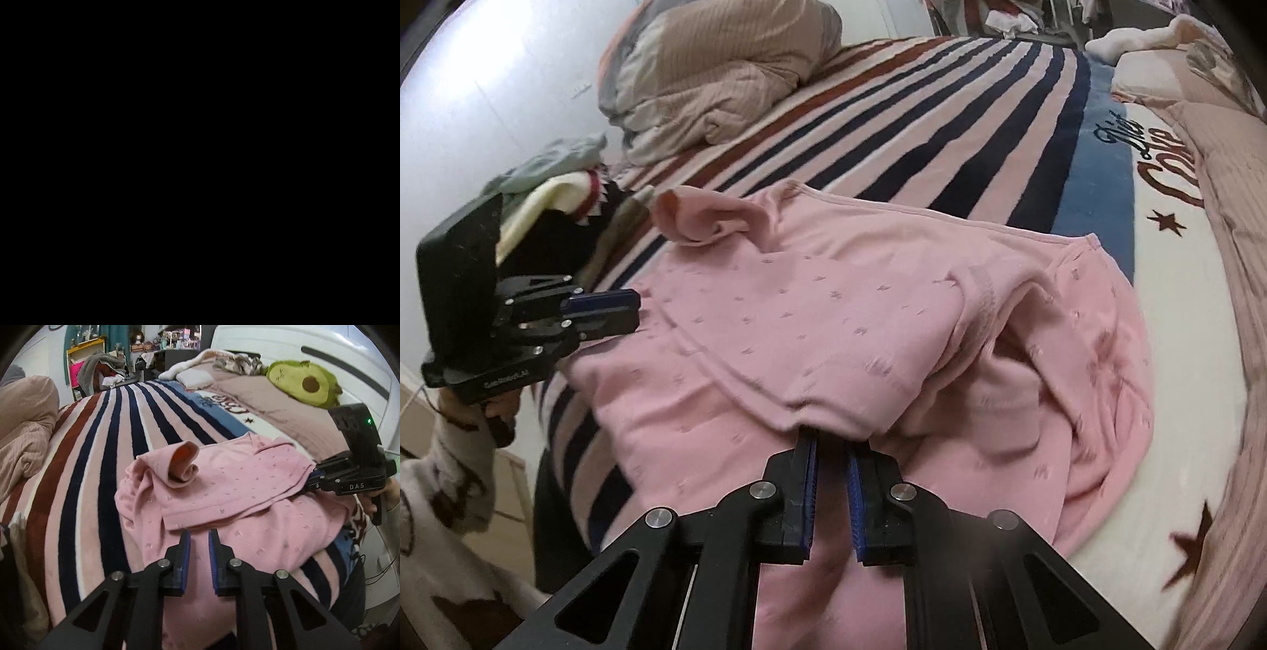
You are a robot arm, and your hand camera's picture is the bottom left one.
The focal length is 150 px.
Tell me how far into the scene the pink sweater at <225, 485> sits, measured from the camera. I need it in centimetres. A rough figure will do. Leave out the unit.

17

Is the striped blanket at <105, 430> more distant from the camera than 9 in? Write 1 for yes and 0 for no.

1

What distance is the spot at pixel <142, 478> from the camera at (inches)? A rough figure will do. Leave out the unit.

6

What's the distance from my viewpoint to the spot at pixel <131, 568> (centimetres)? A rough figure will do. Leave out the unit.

14

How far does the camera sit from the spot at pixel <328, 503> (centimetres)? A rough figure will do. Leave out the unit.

17

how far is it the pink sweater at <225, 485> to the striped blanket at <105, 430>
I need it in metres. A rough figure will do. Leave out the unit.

0.38

